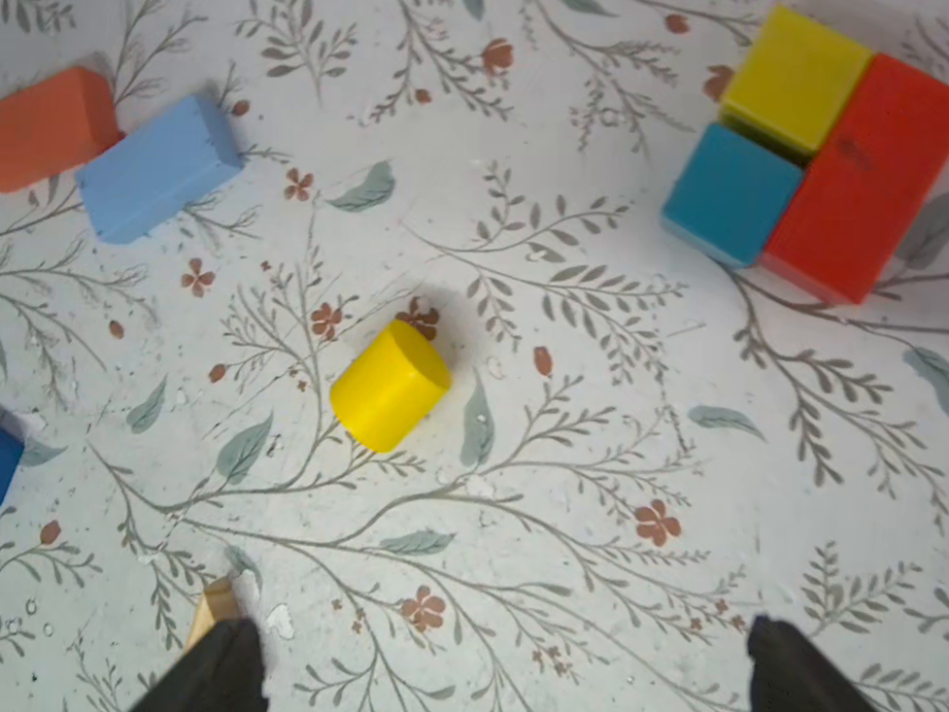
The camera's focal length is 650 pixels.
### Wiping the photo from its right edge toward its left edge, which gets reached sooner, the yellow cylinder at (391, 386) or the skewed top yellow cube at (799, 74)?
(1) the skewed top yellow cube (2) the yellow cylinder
1

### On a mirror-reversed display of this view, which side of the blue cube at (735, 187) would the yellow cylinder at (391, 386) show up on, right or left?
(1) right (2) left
1

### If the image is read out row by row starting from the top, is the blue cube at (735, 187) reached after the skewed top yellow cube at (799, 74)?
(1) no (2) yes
2

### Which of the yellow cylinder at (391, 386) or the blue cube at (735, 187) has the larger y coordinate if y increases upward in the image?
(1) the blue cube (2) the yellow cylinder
1

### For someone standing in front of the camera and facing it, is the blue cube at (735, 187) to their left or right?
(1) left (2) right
1

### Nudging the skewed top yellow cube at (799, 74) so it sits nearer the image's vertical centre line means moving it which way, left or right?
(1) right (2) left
2

